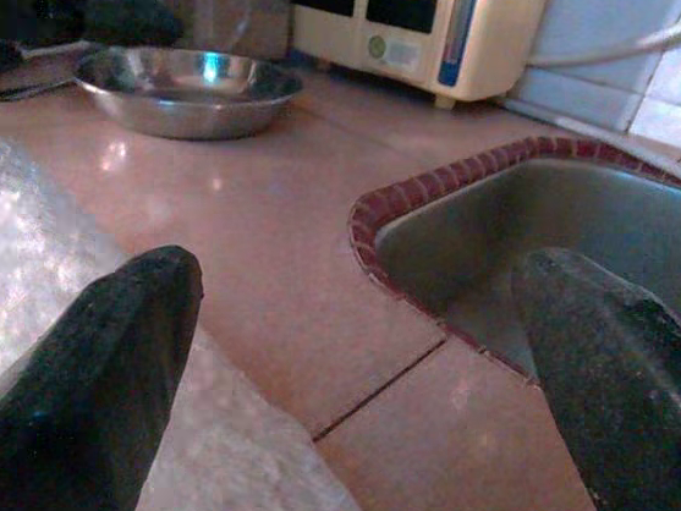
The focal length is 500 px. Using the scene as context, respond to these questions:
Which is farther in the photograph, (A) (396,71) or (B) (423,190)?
(A) (396,71)

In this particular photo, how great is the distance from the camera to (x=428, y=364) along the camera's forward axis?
0.17 meters

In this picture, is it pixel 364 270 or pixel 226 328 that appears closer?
pixel 226 328

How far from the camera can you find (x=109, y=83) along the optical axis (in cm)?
36.3

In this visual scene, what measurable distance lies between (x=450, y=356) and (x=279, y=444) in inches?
3.18

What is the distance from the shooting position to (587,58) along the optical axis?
492mm

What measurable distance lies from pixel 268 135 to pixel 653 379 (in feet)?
1.07

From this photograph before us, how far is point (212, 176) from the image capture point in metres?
0.29

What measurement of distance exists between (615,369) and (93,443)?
7.0cm

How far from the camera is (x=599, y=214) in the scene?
43.7cm

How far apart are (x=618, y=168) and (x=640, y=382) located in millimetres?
424

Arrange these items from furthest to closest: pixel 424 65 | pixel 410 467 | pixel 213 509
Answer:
1. pixel 424 65
2. pixel 410 467
3. pixel 213 509

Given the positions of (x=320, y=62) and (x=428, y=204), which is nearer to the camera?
(x=428, y=204)

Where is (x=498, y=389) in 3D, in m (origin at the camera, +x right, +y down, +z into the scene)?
(0.053, 0.045, 0.169)

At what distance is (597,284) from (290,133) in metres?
0.31

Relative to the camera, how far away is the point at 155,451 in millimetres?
76

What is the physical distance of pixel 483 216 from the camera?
0.39 metres

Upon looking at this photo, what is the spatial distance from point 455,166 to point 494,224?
86mm

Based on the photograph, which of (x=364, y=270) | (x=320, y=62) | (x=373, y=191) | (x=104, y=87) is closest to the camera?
(x=364, y=270)

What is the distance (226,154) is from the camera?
319mm

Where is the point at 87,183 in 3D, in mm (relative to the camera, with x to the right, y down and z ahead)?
(-137, -39, 260)

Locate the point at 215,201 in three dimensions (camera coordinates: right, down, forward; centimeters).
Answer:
(-6.8, -3.0, 26.3)

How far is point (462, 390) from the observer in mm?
167
